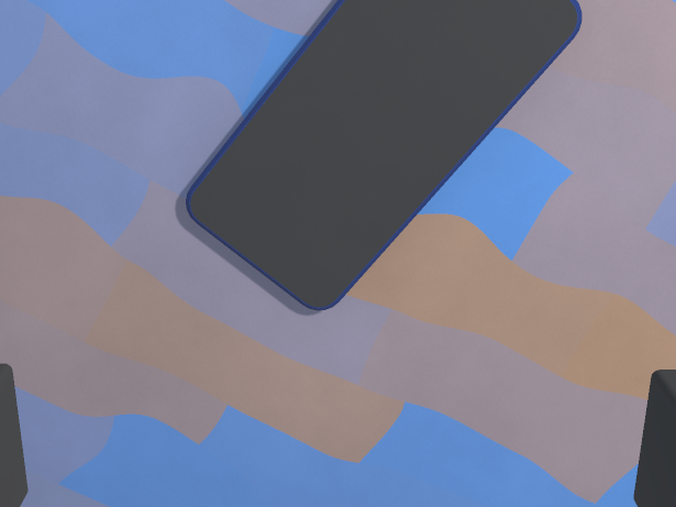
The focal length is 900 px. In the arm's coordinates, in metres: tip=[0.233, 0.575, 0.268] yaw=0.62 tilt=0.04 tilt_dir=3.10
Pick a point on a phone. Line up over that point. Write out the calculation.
Phone: pixel (369, 132)
Spot straight below the gripper: (349, 122)
Gap right in the image ~ 0.008 m
Gap up in the image ~ -0.003 m
Image right, in the arm's axes = (cos(yaw), sin(yaw)) = (cos(0.62), sin(0.62)) = (0.814, 0.581)
Image up, in the arm's axes = (-sin(yaw), cos(yaw)) = (-0.581, 0.814)
Move = gap right * image right + gap up * image up = 0.008 * (0.814, 0.581) + (-0.003) * (-0.581, 0.814) = (0.008, 0.002) m
New position = tip + move = (0.233, 0.575) + (0.008, 0.002) = (0.241, 0.577) m
Distance to move = sqrt(0.008**2 + 0.002**2) = 0.008 m
Lined up before moving (within 0.02 m)? 0.008 < 0.02, so yes
